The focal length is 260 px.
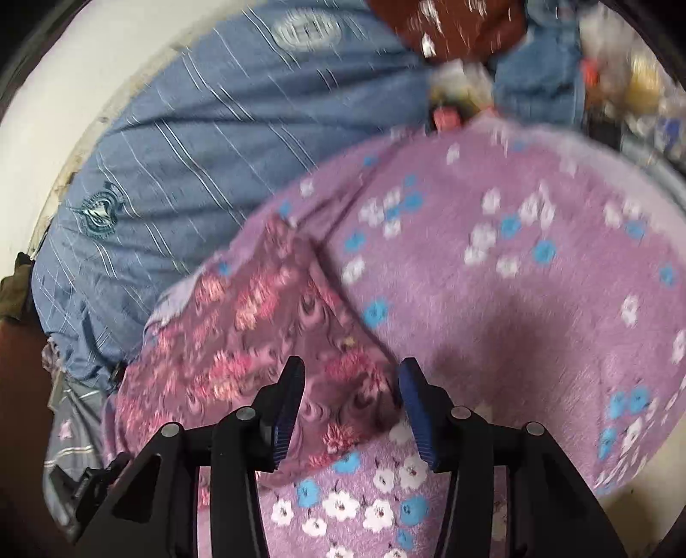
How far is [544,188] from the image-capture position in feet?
0.637

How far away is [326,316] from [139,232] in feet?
1.468

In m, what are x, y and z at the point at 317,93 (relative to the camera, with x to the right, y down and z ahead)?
(-0.052, -0.343, 0.355)

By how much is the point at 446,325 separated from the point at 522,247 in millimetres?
95

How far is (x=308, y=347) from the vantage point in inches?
7.26

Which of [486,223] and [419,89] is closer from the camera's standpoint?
[486,223]

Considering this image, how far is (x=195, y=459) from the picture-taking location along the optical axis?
62 millimetres

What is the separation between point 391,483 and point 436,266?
0.558 ft

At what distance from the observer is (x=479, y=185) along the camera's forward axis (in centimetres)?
24.1

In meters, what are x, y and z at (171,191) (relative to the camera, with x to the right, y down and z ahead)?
(-0.317, -0.185, 0.370)

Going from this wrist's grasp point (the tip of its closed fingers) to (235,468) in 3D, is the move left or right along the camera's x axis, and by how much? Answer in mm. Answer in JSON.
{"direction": "left", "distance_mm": 30}

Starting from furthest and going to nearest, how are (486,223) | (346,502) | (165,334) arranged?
(165,334) → (486,223) → (346,502)

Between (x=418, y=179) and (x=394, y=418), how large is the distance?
27.0 cm

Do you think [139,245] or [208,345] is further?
[139,245]

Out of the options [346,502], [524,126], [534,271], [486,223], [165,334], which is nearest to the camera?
[346,502]

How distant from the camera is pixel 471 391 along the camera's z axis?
14.4 cm

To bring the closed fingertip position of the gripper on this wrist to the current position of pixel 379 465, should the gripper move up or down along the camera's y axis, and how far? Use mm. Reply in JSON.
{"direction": "down", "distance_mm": 77}

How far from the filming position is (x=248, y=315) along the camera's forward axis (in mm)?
226

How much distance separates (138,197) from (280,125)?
30.1cm

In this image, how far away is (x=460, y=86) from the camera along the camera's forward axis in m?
0.311

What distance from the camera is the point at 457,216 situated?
232mm

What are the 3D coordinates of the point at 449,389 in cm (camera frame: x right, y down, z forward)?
(6.5, 6.1, 15.2)

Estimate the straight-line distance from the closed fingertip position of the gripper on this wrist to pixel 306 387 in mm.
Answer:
58

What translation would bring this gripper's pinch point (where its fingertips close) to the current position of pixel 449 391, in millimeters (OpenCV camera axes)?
(64, 25, 22)

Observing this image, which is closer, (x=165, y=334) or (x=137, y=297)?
(x=165, y=334)

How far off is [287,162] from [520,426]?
0.454 metres

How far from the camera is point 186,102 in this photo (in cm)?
30.0
